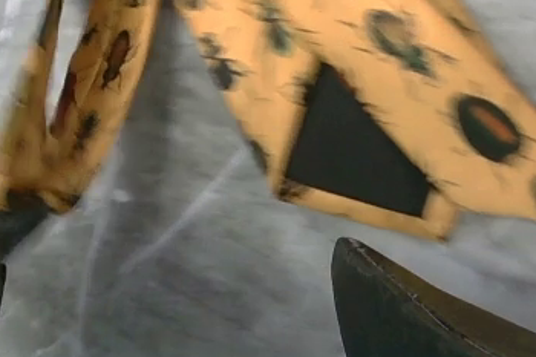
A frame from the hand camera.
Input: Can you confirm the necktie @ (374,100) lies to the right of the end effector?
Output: yep
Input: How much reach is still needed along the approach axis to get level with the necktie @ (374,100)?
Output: 51 mm
